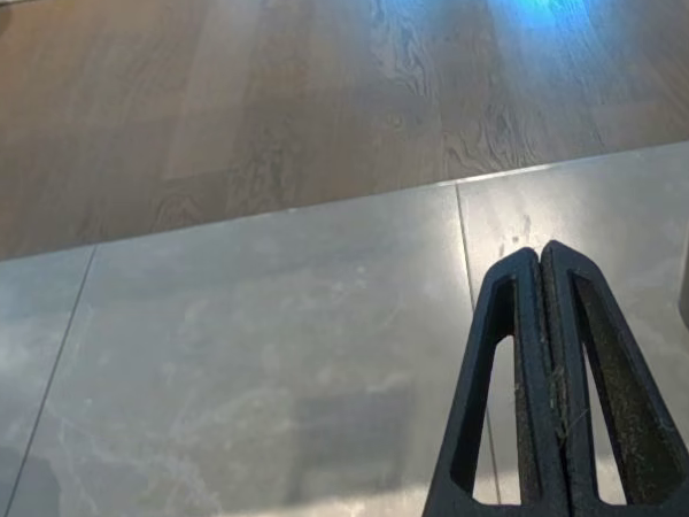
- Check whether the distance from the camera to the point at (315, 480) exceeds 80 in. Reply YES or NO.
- NO
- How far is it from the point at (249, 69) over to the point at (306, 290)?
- 25.7 in
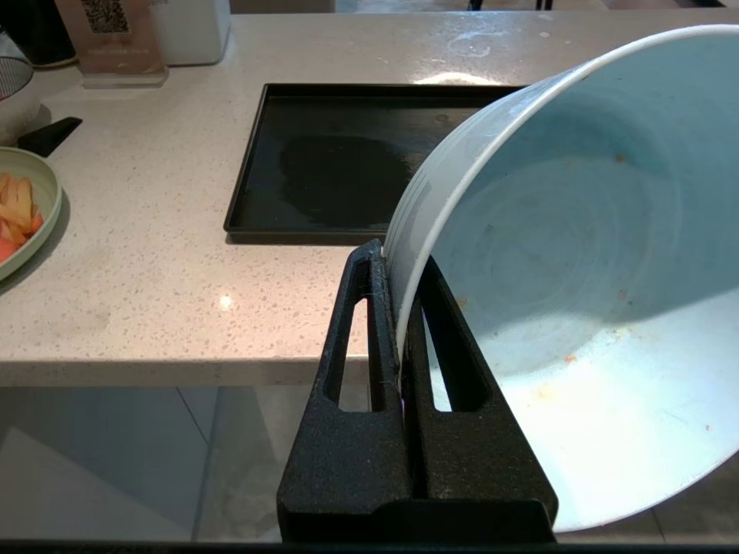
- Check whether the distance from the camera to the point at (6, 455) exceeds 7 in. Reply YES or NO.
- YES
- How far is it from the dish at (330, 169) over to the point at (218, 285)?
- 6.4 in
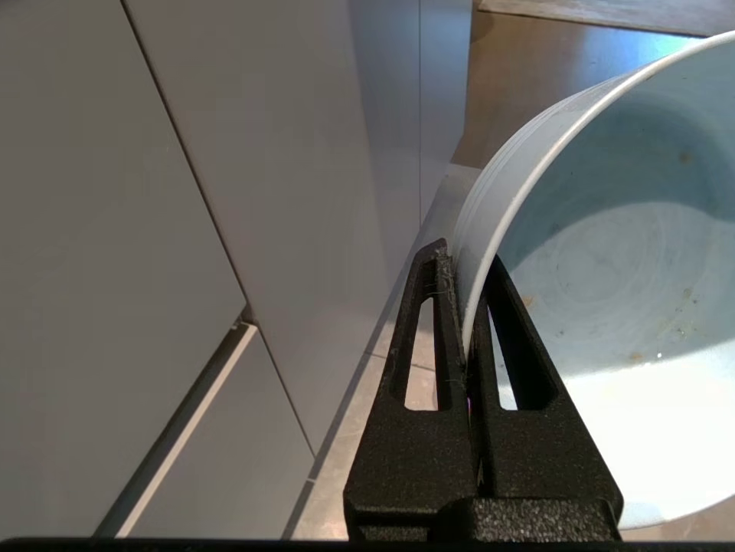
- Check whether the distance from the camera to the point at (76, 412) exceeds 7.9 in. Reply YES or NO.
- YES
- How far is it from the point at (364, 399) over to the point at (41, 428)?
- 24.5 in
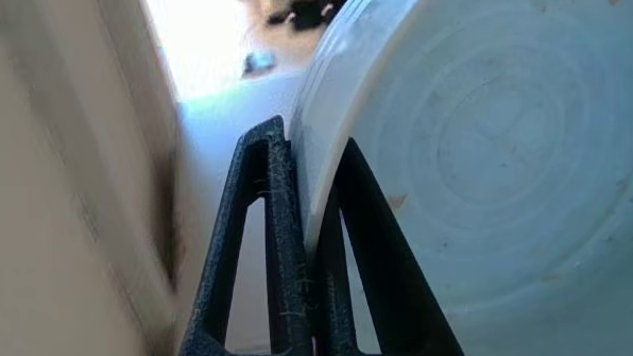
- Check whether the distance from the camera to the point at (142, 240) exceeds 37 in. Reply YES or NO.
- NO
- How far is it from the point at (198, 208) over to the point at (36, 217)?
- 10.8 in
